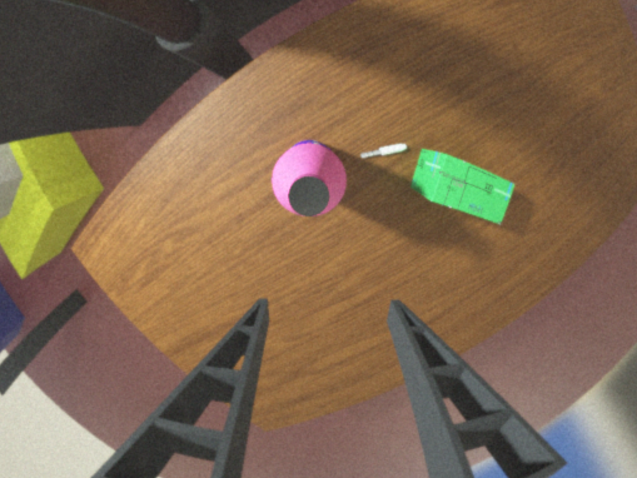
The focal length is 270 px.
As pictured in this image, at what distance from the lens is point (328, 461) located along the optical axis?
2010 mm

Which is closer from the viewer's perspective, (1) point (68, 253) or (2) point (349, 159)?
(2) point (349, 159)

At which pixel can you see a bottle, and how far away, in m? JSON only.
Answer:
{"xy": [309, 187], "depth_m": 0.193}

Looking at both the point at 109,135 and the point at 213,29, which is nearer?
the point at 213,29

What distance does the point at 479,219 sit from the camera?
42.1 centimetres

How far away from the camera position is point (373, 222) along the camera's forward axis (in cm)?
41.9

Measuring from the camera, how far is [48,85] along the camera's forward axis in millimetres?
314

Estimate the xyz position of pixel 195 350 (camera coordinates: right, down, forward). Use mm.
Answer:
(-266, 245, 522)

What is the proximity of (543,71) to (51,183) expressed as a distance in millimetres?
1541

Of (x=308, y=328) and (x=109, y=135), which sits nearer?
(x=308, y=328)

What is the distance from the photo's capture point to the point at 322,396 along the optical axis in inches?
22.95

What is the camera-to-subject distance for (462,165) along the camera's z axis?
1.002 ft

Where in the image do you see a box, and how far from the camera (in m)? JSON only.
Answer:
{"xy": [462, 185], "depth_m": 0.315}

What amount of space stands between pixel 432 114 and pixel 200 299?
50.3 cm

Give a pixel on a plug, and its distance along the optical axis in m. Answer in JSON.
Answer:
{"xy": [386, 150], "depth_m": 0.368}

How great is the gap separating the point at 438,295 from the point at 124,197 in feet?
1.963

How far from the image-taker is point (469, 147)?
37.4cm

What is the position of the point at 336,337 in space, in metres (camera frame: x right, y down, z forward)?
(0.035, 0.190, 0.507)

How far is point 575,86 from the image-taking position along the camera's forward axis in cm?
31.6

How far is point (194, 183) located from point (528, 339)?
217.1 cm
